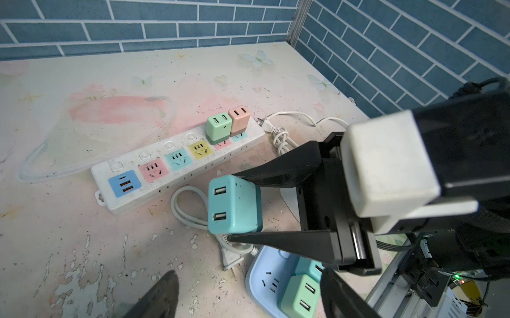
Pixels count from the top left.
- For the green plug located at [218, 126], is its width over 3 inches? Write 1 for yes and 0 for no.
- 0
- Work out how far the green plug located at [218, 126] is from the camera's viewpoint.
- Somewhere near 12.1 inches.
